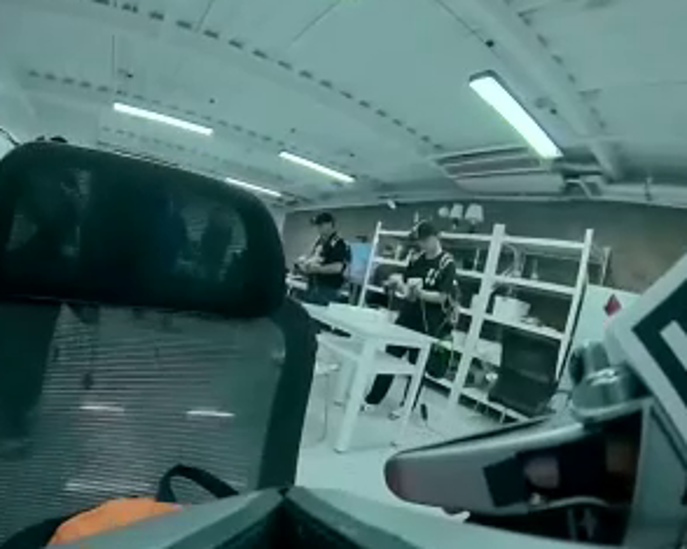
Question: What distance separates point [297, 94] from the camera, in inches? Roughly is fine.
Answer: 134

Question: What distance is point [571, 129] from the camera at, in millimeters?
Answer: 3139

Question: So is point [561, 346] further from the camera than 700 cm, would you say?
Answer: No.

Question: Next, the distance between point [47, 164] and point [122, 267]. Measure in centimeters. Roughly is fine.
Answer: 13

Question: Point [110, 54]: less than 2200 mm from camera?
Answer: No.

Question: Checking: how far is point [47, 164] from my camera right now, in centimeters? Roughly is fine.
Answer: 27

